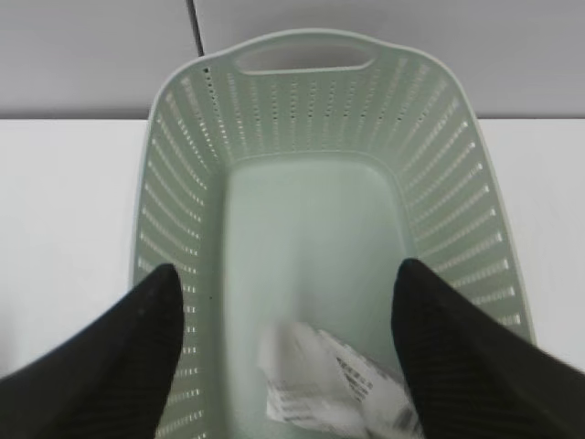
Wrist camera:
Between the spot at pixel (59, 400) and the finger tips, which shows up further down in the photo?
The spot at pixel (59, 400)
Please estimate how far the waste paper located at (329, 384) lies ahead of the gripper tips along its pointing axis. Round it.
Roughly 8 cm
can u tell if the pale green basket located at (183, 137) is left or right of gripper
Left
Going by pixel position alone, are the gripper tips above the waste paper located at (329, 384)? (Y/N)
Y
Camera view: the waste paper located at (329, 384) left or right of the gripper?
Right
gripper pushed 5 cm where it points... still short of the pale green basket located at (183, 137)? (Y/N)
Y
